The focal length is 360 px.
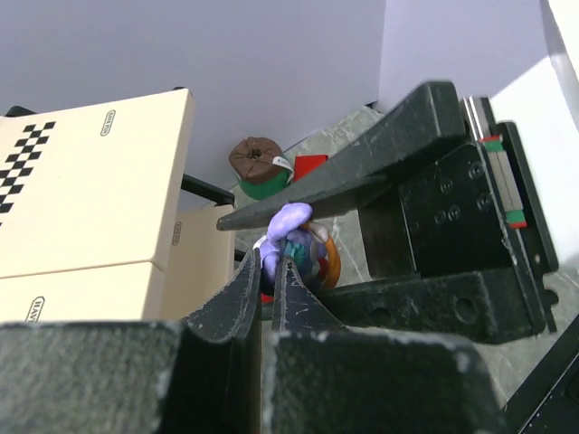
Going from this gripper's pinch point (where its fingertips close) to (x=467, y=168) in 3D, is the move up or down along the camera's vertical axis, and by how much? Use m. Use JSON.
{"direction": "up", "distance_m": 0.034}

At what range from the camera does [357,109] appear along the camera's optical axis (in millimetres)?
1036

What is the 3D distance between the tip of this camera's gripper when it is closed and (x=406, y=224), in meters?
0.06

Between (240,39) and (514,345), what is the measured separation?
750mm

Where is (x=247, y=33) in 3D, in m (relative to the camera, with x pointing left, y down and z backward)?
(0.080, -0.364, -0.691)

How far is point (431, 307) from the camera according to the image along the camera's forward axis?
115 millimetres

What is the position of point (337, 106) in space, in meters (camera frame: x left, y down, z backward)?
(-0.138, -0.315, -0.984)

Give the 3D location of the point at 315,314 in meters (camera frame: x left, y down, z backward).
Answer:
(-0.006, 0.023, -0.084)

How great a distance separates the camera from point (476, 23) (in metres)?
0.71

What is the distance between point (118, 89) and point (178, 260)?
323mm

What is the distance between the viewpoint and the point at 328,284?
189 millimetres

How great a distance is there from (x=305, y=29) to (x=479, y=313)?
0.80 metres

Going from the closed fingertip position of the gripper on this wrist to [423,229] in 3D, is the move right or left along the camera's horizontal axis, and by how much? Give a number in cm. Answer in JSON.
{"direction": "right", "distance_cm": 6.0}

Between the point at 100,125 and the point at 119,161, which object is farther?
the point at 100,125

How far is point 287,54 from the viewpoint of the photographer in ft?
2.55

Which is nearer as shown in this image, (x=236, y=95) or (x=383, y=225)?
(x=383, y=225)

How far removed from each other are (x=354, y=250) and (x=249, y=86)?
1.375ft

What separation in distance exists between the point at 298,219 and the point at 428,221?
5.1 cm

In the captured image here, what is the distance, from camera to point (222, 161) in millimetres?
845

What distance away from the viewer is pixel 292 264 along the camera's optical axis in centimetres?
13.0

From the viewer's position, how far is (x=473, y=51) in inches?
29.35

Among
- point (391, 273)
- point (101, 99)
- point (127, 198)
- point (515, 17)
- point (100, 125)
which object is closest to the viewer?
point (391, 273)

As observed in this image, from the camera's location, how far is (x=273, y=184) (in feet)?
2.70

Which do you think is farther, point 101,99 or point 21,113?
point 101,99

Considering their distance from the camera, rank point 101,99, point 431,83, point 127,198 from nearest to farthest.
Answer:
point 431,83
point 127,198
point 101,99

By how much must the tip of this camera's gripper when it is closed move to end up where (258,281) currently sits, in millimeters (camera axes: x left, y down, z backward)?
(3, 2, 40)

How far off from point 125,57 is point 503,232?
64.1 centimetres
